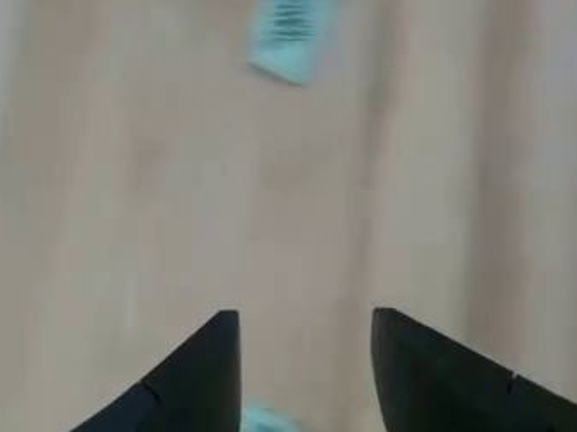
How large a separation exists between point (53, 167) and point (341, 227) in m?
0.143

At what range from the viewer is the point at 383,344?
0.097 meters

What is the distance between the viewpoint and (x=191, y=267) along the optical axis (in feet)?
0.819

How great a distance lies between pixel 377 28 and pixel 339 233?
9.9 centimetres

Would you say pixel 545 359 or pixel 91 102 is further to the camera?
pixel 91 102

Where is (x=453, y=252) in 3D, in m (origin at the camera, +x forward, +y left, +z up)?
(0.241, -0.070, -0.016)

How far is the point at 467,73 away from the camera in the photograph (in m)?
0.255

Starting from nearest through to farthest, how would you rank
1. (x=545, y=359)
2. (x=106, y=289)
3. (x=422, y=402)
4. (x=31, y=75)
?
(x=422, y=402) → (x=545, y=359) → (x=106, y=289) → (x=31, y=75)

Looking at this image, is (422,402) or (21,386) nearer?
(422,402)

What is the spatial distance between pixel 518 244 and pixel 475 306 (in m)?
0.032

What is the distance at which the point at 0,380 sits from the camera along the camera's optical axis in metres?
0.247

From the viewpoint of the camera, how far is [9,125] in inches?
10.63

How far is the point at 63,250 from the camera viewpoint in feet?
0.840

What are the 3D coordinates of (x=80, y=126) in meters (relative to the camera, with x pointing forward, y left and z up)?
(0.267, 0.103, 0.044)

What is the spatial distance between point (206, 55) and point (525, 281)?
0.177 metres

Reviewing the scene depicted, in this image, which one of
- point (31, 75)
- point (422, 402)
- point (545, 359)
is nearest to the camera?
point (422, 402)

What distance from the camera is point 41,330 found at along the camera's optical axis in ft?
0.820

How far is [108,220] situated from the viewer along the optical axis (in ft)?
0.843

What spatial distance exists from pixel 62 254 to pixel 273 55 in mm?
138

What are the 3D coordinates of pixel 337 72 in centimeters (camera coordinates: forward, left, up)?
(26.0, -2.2, 6.7)

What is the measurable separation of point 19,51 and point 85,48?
0.037 metres

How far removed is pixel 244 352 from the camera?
0.790 feet

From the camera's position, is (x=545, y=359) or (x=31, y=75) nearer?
(x=545, y=359)
